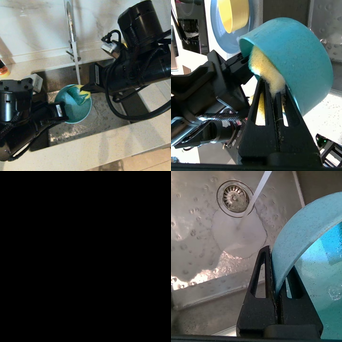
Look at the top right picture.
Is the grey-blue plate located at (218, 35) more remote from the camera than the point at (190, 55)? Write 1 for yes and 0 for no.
0

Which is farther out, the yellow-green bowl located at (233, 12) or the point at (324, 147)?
The point at (324, 147) is more distant.

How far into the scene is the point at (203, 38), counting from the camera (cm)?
It's about 62.5cm away.

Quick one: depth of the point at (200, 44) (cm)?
Maybe 65.8cm.

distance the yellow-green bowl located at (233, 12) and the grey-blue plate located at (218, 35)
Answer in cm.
About 20.2cm apart.

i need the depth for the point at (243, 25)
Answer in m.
0.374m or so.

